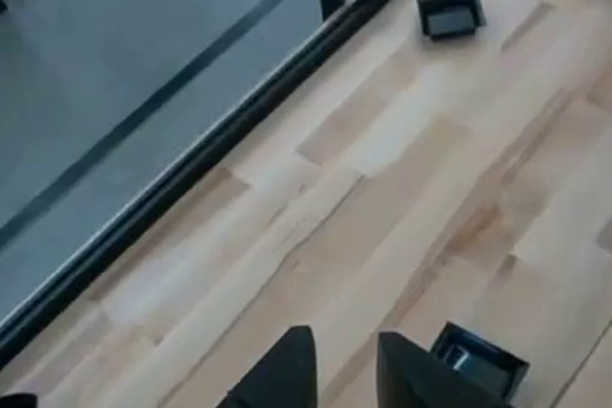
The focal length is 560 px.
[INFO] Wrist camera up/down from the gripper axis toward the small black square plastic plate at 475,357: down
[INFO] the small black square plastic plate at 475,357 left or right of hand: right
[INFO] depth at the small black square plastic plate at 475,357: 39.0 centimetres
